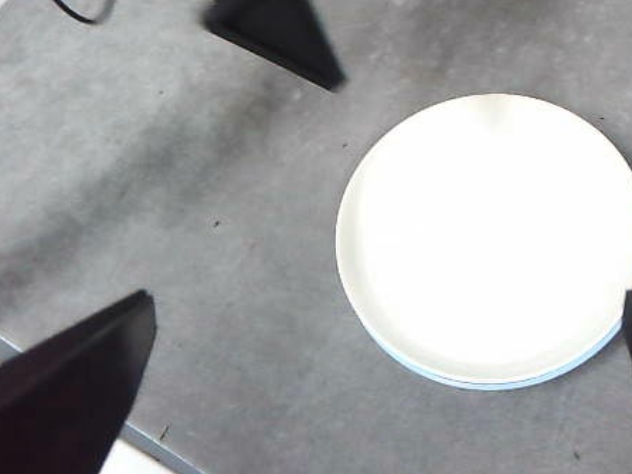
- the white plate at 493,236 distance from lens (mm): 442
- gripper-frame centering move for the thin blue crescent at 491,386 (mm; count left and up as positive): -60, -190
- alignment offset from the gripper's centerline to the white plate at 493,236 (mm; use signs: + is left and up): -73, -140
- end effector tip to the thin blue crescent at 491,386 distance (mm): 280
